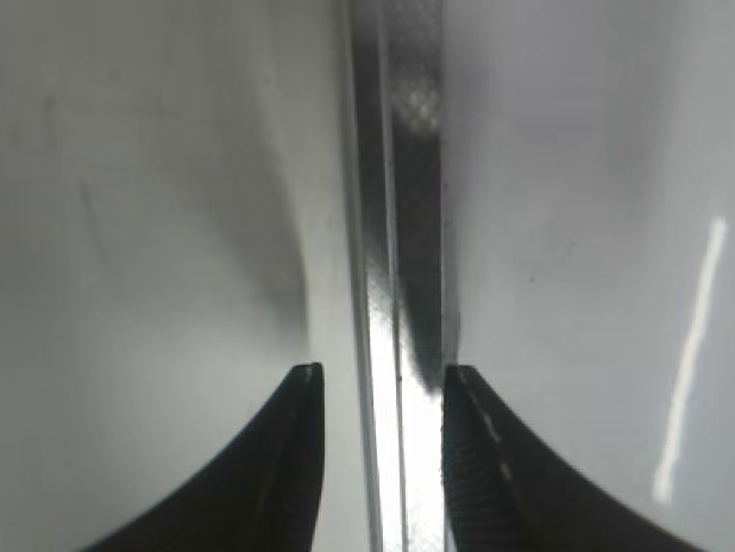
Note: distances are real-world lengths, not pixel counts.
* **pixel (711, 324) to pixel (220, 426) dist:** 11.8 cm
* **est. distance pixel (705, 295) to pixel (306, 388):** 9.2 cm
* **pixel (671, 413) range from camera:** 14.5 cm
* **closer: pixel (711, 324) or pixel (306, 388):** pixel (306, 388)
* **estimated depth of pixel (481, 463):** 8.8 cm
